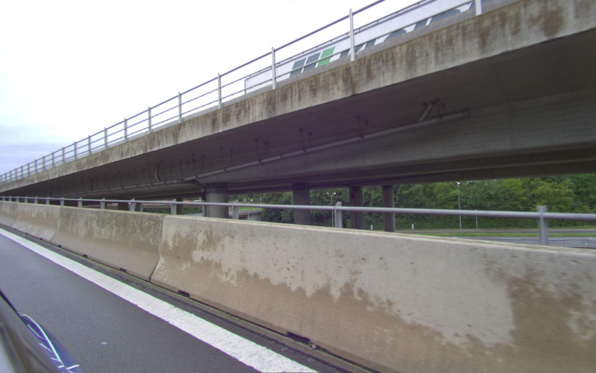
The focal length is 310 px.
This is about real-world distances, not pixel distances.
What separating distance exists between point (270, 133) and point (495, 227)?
260 ft

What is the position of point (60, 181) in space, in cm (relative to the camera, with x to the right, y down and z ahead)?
(-1746, -26, 2327)

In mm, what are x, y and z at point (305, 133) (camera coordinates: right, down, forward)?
(389, -1628, 9976)

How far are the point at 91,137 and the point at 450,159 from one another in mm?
17268

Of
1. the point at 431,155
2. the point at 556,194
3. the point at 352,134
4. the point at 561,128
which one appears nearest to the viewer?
the point at 561,128

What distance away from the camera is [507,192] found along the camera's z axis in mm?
70428

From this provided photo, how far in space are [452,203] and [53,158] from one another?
8047 centimetres

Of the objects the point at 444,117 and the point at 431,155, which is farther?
the point at 431,155

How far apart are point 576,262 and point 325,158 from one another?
3417 cm

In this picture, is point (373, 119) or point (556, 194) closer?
point (373, 119)

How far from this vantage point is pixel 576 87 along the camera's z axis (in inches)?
258

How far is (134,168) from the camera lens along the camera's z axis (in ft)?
56.1

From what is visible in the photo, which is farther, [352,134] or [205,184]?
[205,184]

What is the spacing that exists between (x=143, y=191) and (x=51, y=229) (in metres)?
11.5

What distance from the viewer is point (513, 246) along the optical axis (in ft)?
149

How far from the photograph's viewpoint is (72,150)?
17874mm

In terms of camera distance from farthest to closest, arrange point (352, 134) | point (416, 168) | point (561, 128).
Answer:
point (416, 168) > point (352, 134) > point (561, 128)

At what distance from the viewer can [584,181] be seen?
71967mm

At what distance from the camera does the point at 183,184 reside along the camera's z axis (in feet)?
48.8

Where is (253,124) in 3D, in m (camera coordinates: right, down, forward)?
(-1.07, -1.57, 8.24)

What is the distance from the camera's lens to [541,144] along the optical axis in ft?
23.6

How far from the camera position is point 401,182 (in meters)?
24.7

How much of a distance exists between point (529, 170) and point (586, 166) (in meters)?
2.58
